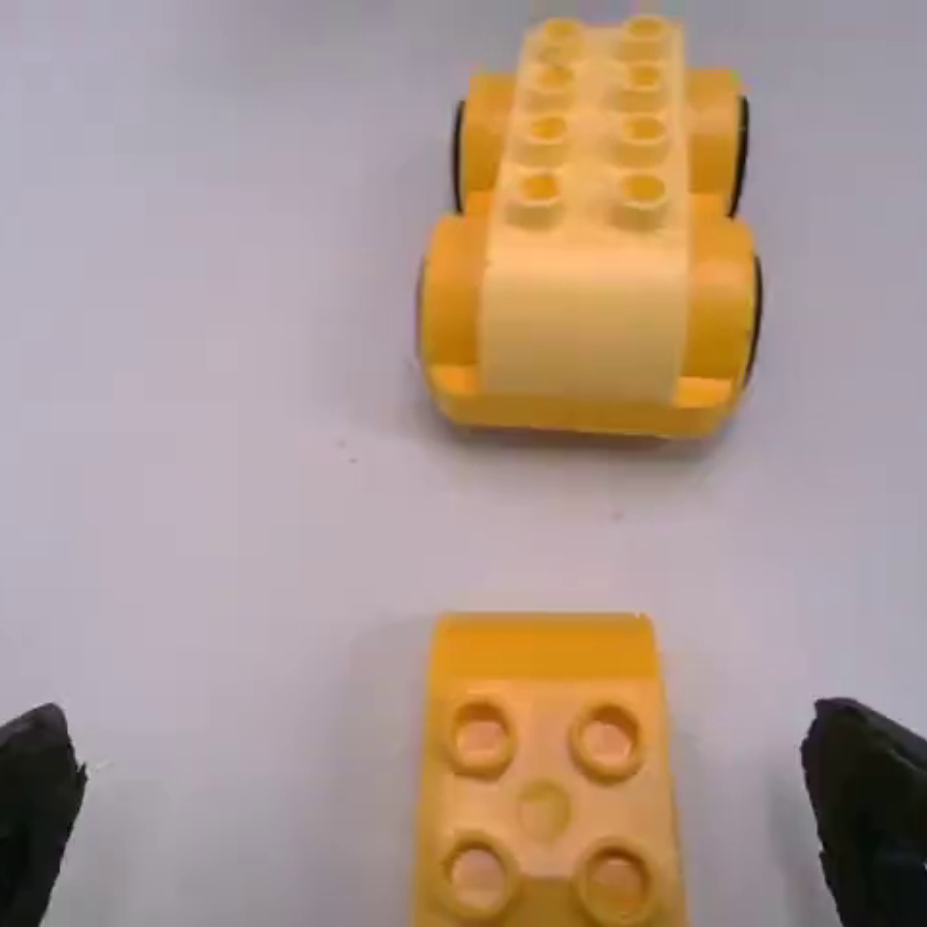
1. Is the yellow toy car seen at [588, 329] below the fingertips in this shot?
No
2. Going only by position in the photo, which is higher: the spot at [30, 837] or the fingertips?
The fingertips
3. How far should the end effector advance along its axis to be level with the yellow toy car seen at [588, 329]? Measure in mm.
50 millimetres
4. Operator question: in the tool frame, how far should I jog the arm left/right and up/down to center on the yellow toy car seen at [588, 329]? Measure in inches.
Right 0.9 inches; up 1.6 inches
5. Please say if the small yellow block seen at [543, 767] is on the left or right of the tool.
Right
